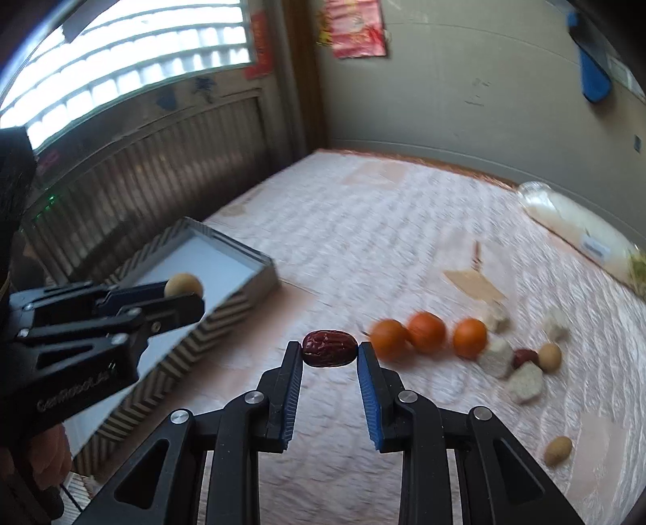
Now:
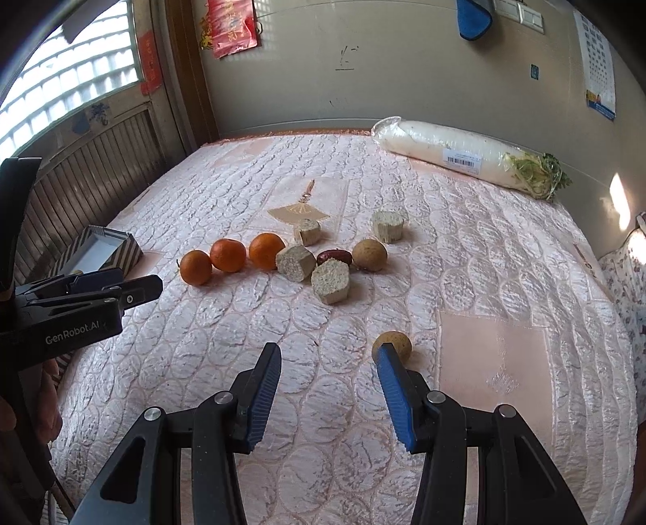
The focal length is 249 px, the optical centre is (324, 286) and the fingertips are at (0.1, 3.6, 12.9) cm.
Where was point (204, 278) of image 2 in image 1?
[398, 355]
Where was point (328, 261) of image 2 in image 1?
[526, 364]
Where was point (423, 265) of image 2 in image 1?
[575, 368]
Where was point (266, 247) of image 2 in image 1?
[478, 338]
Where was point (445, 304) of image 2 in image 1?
[584, 407]
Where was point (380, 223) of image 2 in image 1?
[555, 323]
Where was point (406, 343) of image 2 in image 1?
[570, 447]
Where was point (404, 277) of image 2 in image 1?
[564, 379]
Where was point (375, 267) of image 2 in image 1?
[550, 370]
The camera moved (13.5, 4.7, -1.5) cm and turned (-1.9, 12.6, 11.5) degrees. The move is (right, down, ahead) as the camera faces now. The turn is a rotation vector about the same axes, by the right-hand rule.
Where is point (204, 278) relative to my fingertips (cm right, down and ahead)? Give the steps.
In image 1: (398, 355)
Lens distortion: too large to triangulate
Estimated depth ≈ 20.7 cm
Right of the camera ≈ -10.8 cm
Down from the camera ≈ -0.7 cm
Offset = (right, down, depth) − fingertips = (-10.8, -0.7, 20.7) − (0.1, 3.6, 12.9) = (-10.9, -4.3, 7.8) cm
Would closing now pinch that exact spot? no
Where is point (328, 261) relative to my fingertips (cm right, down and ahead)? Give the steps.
In image 1: (526, 364)
Lens distortion: too large to triangulate
Estimated depth ≈ 19.4 cm
Right of the camera = (x − centre x) × depth ÷ focal length = (328 − 324) × 19.4 ÷ 249 = 0.3 cm
Down from the camera = (y − centre y) × depth ÷ focal length = (261 − 286) × 19.4 ÷ 249 = -1.9 cm
Offset = (right, down, depth) − fingertips = (0.3, -1.9, 19.4) − (0.1, 3.6, 12.9) = (0.2, -5.5, 6.5) cm
Would closing now pinch that exact spot? no
